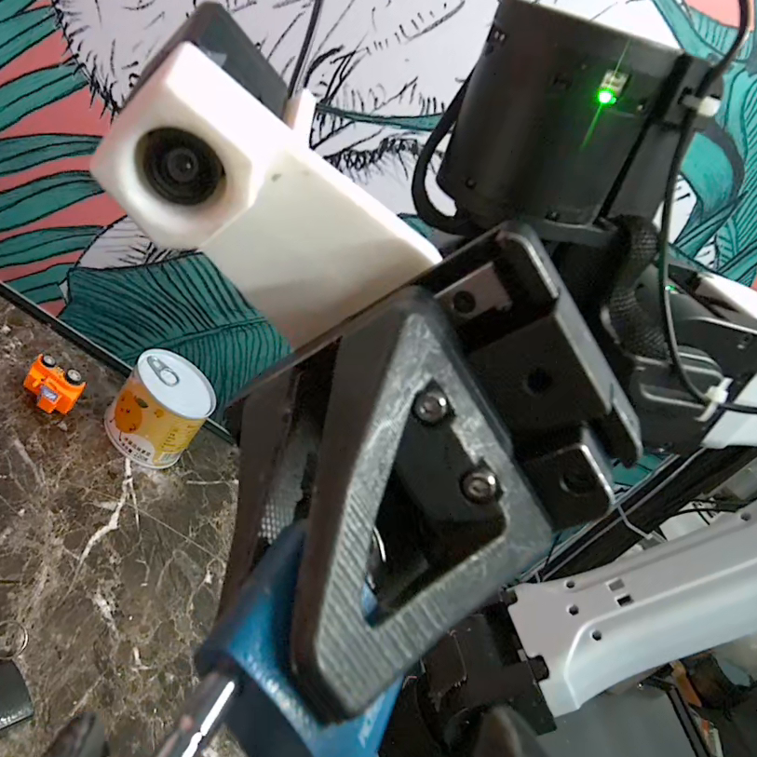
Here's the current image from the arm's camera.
Does the orange toy fall inside the right half of the frame?

no

In a 1x2 grid whose cells are indexed by decreasing x, which cell contains the orange toy, column 0 or column 1?

column 1

